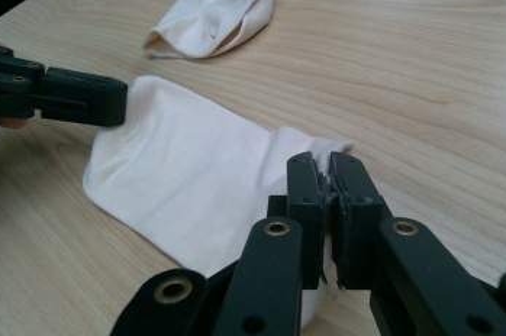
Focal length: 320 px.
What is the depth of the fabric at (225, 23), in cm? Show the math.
True span ≈ 8.1 cm
Endpoints: (158, 23), (266, 23)
Span in the image = 266 - 158 = 108 px
Distance from the camera = focal length × true span / span in the image = 320 × 8.1 / 108 = 24.0 cm
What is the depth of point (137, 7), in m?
0.295
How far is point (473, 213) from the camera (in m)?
0.129
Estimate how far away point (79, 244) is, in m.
0.161
